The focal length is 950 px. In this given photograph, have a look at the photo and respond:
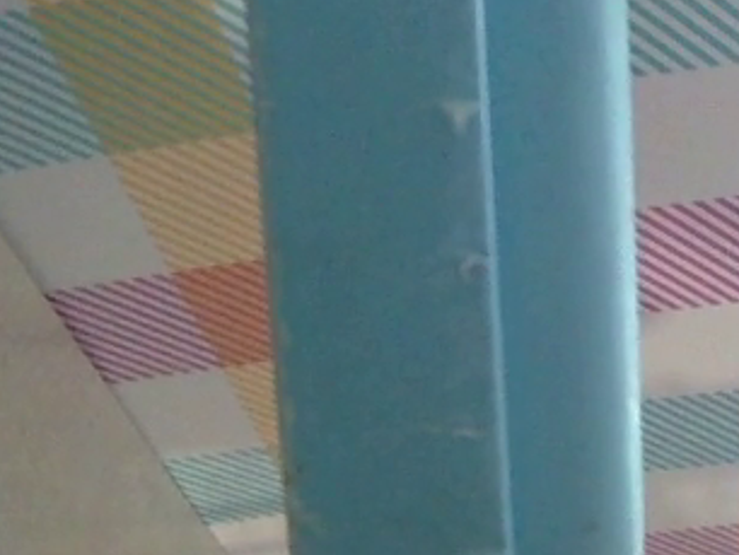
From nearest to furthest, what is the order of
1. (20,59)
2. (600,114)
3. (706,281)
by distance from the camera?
(600,114), (20,59), (706,281)

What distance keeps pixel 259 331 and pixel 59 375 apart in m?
0.121

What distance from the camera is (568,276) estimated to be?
2.01 inches

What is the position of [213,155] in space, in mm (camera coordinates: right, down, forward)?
(-82, -66, 531)

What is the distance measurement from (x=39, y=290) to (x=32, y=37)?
0.557 ft

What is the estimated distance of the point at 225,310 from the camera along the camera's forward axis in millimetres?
611

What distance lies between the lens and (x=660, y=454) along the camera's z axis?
2.257ft

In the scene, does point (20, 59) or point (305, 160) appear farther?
point (20, 59)

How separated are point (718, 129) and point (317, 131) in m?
0.483

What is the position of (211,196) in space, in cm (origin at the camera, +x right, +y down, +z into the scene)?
(-8.6, -4.5, 55.0)

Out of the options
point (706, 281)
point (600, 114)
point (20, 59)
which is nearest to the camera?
point (600, 114)

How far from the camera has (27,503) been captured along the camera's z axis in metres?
0.562

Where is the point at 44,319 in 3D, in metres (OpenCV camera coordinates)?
(-0.191, 0.026, 0.601)

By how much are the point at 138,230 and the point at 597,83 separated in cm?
54.0

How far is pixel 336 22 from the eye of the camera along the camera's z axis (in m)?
0.051

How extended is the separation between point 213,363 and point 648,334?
286mm

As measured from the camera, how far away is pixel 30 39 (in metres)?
0.491

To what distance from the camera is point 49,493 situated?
1.906ft

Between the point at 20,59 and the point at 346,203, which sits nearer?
the point at 346,203

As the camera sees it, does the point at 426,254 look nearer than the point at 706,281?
Yes

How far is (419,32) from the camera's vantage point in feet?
0.165

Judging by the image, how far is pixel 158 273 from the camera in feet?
1.951
